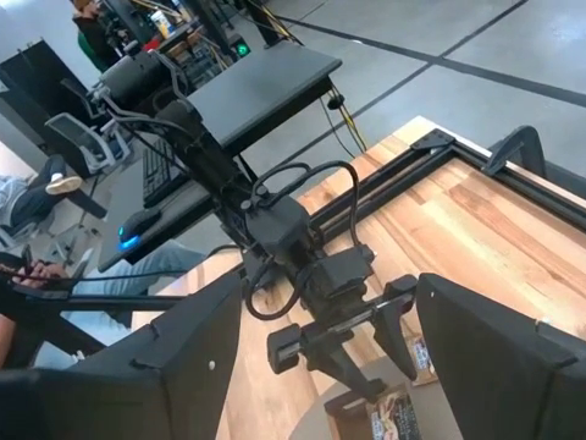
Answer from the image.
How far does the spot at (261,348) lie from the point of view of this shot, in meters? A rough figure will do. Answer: 0.61 m
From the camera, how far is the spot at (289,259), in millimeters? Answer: 429 mm
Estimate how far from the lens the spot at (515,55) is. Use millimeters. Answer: 2330 mm
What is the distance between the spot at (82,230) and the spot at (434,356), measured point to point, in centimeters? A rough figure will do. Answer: 405 cm
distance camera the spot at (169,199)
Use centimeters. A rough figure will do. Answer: 103 cm
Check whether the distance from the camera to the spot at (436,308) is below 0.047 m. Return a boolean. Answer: false
